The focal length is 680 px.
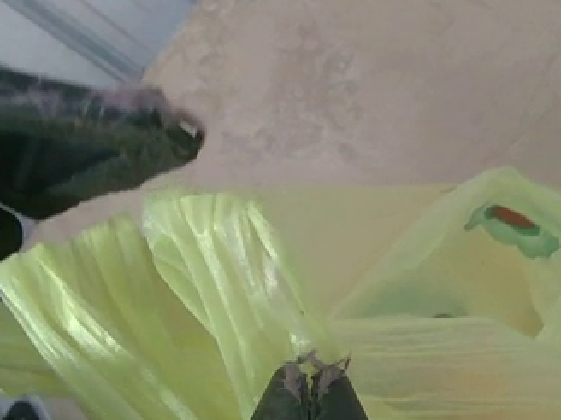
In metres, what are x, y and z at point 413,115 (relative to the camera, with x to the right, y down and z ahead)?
(0.087, -0.063, 0.439)

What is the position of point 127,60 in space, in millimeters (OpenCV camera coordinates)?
(-163, -160, 716)

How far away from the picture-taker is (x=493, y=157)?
0.39 metres

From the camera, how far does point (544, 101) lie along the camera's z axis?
38.5 centimetres

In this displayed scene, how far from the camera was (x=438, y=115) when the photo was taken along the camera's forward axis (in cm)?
42.7

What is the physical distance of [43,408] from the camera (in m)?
0.53

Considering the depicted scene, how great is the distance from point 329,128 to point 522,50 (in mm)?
142

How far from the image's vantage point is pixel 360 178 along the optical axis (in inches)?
17.51

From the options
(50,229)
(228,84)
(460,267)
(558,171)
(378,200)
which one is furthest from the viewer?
(50,229)

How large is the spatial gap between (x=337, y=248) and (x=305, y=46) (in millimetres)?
185

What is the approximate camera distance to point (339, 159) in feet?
1.52

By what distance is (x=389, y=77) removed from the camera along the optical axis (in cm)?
46.3

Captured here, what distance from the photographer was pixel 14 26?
63.6 centimetres

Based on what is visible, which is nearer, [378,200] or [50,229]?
[378,200]

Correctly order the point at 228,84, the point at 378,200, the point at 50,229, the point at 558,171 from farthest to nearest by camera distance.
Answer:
1. the point at 50,229
2. the point at 228,84
3. the point at 378,200
4. the point at 558,171

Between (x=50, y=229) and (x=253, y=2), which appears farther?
(x=50, y=229)

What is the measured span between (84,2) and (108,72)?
0.08 m

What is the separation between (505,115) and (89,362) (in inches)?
13.18

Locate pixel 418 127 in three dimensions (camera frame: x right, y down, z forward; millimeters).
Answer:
(89, -54, 432)

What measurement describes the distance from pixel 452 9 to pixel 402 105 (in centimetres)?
7.7

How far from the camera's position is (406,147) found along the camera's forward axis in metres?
0.43

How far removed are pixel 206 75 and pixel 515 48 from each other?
0.28 meters
